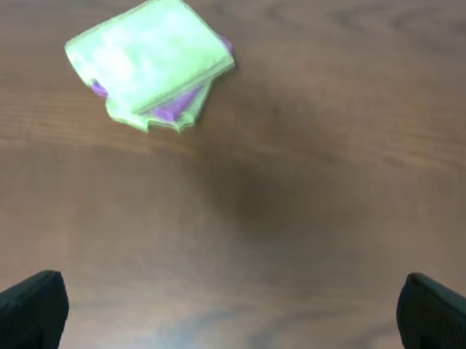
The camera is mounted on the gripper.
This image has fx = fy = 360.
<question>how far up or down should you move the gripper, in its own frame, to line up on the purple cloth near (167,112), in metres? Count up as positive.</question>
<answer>-0.063</answer>
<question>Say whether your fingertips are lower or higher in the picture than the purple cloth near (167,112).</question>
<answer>lower</answer>
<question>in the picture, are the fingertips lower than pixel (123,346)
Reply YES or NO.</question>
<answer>NO</answer>
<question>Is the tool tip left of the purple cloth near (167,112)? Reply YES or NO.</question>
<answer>NO</answer>
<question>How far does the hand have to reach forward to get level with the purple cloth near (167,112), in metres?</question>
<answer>0.339</answer>
